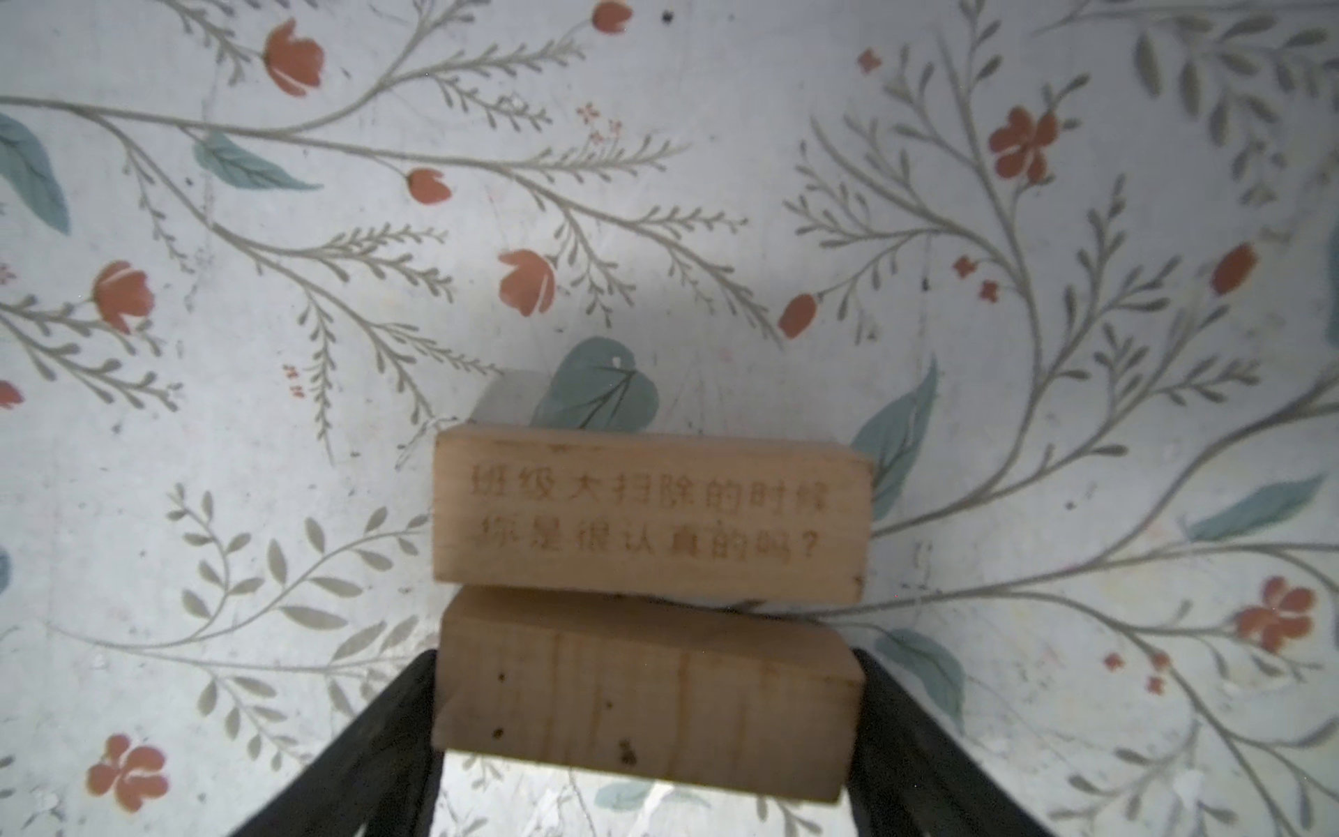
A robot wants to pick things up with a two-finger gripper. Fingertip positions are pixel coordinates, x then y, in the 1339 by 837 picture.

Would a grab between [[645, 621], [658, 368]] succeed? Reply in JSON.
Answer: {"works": true}

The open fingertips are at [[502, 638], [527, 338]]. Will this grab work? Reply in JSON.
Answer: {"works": true}

